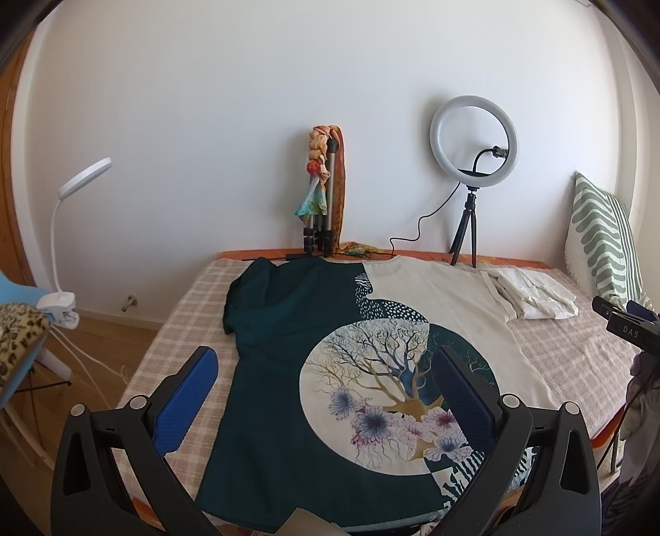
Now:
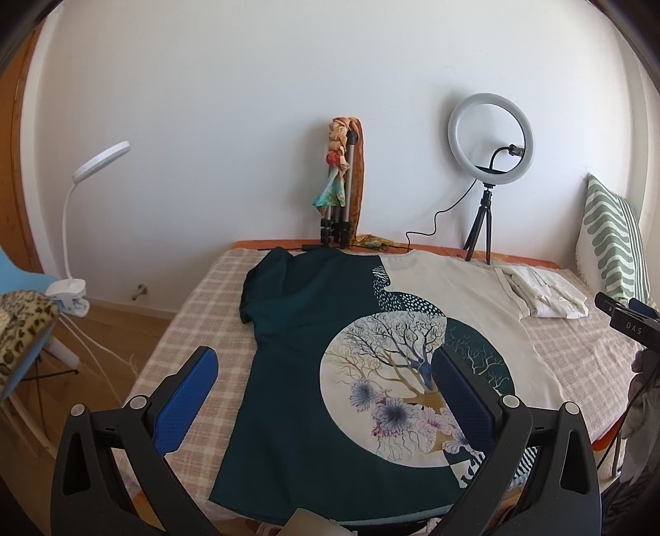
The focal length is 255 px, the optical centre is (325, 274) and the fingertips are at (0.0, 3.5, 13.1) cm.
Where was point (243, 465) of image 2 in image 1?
[226, 472]
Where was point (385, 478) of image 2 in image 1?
[365, 486]
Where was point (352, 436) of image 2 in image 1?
[331, 444]
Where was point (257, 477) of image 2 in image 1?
[239, 484]
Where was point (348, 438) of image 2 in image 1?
[327, 447]
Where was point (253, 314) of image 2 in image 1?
[235, 324]
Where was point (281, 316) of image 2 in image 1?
[263, 326]
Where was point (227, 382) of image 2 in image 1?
[210, 392]
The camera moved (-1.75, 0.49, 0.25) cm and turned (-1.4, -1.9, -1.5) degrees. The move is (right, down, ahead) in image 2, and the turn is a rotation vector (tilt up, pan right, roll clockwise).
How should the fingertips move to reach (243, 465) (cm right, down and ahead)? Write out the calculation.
Match in image 1: (226, 472)
Lens distortion: too large to triangulate
Depth by eye: about 17.9 cm
Right of the camera: about -7.6 cm
Down from the camera: about 17.9 cm
From the fingertips = (right, down, depth) - fingertips = (-7.6, 17.9, 17.9) - (0.0, 3.5, 13.1) = (-7.6, 14.4, 4.8) cm
Between the fingers? no
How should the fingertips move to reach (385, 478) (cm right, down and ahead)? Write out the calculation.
Match in image 1: (365, 486)
Lens distortion: too large to triangulate
Depth by eye: about 17.0 cm
Right of the camera: about 5.5 cm
Down from the camera: about 18.6 cm
From the fingertips = (right, down, depth) - fingertips = (5.5, 18.6, 17.0) - (0.0, 3.5, 13.1) = (5.5, 15.1, 3.9) cm
Between the fingers? no
